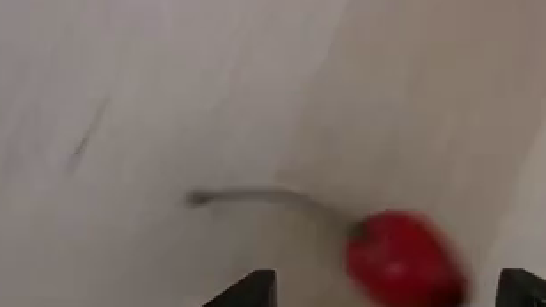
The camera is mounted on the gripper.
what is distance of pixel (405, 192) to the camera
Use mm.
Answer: 125
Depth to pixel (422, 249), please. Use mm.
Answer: 110
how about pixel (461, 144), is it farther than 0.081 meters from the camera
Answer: Yep
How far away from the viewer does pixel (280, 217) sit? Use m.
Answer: 0.122
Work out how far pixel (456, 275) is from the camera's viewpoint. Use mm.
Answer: 110
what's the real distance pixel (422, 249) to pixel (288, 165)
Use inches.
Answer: 1.3
